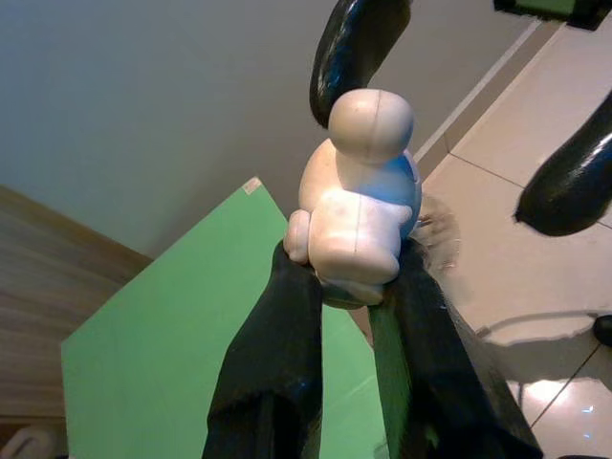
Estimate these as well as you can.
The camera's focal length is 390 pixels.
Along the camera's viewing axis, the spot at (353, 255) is 7 cm out.
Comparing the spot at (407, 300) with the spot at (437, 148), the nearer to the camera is the spot at (407, 300).
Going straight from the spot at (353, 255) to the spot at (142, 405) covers 55 cm.
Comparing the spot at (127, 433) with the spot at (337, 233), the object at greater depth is the spot at (127, 433).
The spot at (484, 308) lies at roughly 82 cm from the camera.
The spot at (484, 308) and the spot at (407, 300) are 84 cm apart.
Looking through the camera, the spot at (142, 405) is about 52 cm away.
